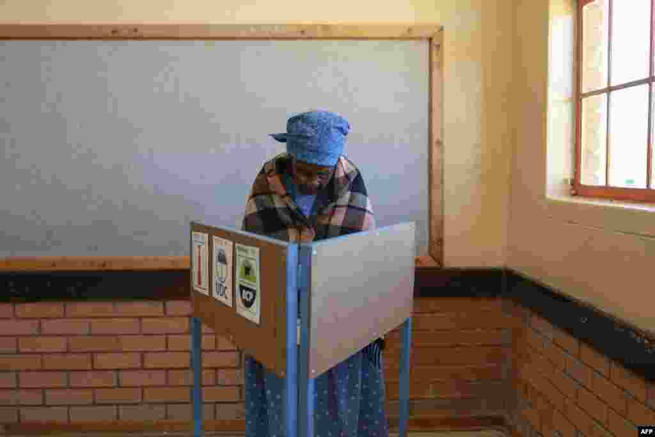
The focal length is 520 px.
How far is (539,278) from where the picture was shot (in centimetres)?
227

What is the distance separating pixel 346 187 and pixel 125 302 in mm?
1467

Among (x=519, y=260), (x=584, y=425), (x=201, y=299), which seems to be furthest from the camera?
(x=519, y=260)

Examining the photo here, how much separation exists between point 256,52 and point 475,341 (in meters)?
1.80

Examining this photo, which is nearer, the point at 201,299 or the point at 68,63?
the point at 201,299

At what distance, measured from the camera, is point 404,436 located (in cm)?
182

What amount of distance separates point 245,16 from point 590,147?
1657 mm

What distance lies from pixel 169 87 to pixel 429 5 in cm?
131

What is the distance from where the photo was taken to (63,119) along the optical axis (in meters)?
2.49

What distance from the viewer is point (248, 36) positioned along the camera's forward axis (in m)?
2.46

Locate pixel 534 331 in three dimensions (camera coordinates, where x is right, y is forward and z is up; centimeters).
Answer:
(94, 235, -51)

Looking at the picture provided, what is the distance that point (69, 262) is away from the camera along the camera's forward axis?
8.34ft

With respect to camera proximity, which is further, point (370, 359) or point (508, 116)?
point (508, 116)

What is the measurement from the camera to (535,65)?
229cm

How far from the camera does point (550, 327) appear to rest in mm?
2207

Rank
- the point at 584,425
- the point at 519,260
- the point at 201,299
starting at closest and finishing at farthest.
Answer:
the point at 201,299
the point at 584,425
the point at 519,260

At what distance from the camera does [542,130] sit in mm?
2240

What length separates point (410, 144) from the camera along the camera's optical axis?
2.54 metres

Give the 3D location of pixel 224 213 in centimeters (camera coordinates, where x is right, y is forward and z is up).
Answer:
(-50, 254, 3)

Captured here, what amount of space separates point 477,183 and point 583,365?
3.18ft

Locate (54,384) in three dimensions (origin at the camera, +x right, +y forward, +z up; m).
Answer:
(-1.39, 2.63, -0.84)

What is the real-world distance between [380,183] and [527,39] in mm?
935
